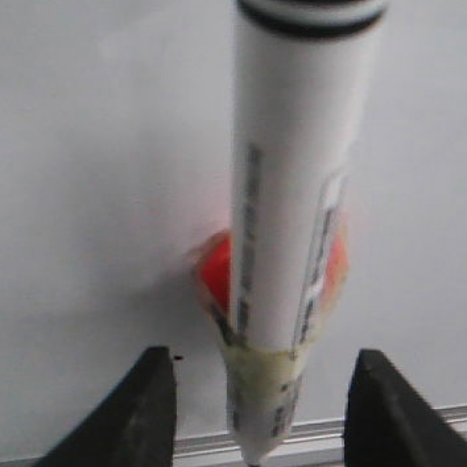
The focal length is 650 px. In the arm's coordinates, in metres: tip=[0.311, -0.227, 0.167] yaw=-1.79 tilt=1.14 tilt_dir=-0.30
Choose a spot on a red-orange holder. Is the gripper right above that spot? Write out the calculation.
Red-orange holder: at (211, 273)
Going straight down, the gripper lands at: (264, 394)
Error right in the image ≈ -0.012 m
Error up in the image ≈ 0.018 m
Image right, in the arm's axes = (cos(yaw), sin(yaw)) = (cos(-1.79), sin(-1.79)) = (-0.217, -0.976)
Image up, in the arm's axes = (-sin(yaw), cos(yaw)) = (0.976, -0.217)
Move = error right × image right + error up × image up = -0.012 × (-0.217, -0.976) + 0.018 × (0.976, -0.217) = (0.020, 0.008) m
Goal = tip + move = (0.311, -0.227) + (0.020, 0.008) = (0.331, -0.219) m
Distance to move = √(0.020² + 0.008²) = 0.022 m
Lined up (within 0.02 m)? 0.022 ≥ 0.02, so no
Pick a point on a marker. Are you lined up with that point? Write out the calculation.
Marker: at (293, 184)
Going straight down, the gripper lands at: (264, 394)
Error right in the image ≈ -0.009 m (as if seen from straight overhead; perspective puts the point's pixel right of the landing spot)
Error up in the image ≈ -0.004 m
Image right, in the arm's axes = (cos(yaw), sin(yaw)) = (cos(-1.79), sin(-1.79)) = (-0.217, -0.976)
Image up, in the arm's axes = (-sin(yaw), cos(yaw)) = (0.976, -0.217)
Move = error right × image right + error up × image up = -0.009 × (-0.217, -0.976) + (-0.004) × (0.976, -0.217) = (-0.002, 0.010) m
Goal = tip + move = (0.311, -0.227) + (-0.002, 0.010) = (0.309, -0.217) m
Distance to move = √((-0.002)² + 0.010²) = 0.010 m
Lined up (within 0.02 m)? 0.010 < 0.02, so yes
